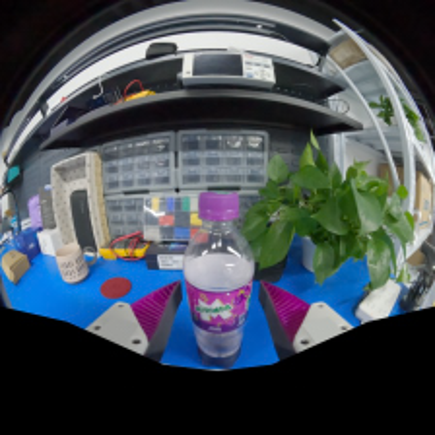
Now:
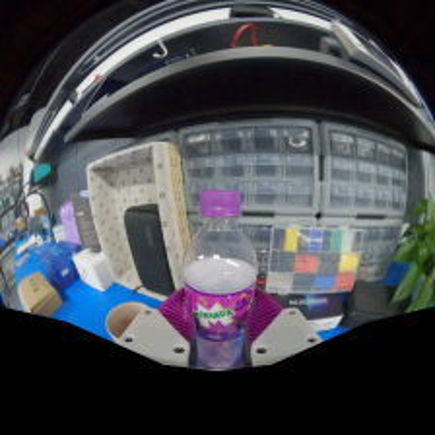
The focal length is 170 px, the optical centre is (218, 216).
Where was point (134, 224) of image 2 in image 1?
[75, 200]
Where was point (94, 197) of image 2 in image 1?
[54, 187]
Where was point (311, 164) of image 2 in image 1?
[169, 158]
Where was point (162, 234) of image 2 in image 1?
[88, 203]
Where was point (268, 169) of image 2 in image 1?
[145, 164]
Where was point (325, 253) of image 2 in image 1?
[177, 212]
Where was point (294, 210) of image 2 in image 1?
[160, 187]
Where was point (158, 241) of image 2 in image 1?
[86, 209]
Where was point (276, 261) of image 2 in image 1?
[148, 219]
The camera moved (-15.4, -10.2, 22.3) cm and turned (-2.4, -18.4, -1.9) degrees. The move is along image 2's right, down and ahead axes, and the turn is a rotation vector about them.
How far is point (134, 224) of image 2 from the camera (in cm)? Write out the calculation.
Same point in image 1: (75, 200)
Lens distortion: too large to triangulate
Depth ≈ 30.6 cm
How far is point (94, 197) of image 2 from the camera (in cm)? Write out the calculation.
Same point in image 1: (54, 187)
Lens distortion: too large to triangulate
Depth ≈ 34.3 cm
